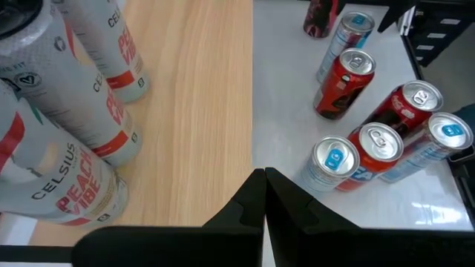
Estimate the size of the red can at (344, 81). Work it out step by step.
Physical size ≈ 12.4 cm
Endpoints: (322, 116), (364, 52)
Apparent size = sqrt((364 - 322)^2 + (116 - 52)^2) = 77 px
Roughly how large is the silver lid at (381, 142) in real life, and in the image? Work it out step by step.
Physical size ≈ 5.4 cm
Endpoints: (364, 125), (397, 158)
Apparent size = sqrt((397 - 364)^2 + (158 - 125)^2) = 47 px
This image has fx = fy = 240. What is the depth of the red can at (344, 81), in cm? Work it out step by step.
Depth = focal length * physical size / apparent size = 240 * 12.4 / 77 = 38.6 cm
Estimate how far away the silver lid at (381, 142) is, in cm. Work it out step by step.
Depth = focal length * physical size / apparent size = 240 * 5.4 / 47 = 27.6 cm
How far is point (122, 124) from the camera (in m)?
0.208
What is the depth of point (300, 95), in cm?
47.8
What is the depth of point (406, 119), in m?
0.337
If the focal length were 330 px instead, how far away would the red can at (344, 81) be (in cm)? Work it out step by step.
Depth = focal length * physical size / apparent size = 330 * 12.4 / 77 = 53.1 cm
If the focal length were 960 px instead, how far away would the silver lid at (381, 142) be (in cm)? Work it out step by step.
Depth = focal length * physical size / apparent size = 960 * 5.4 / 47 = 110.3 cm
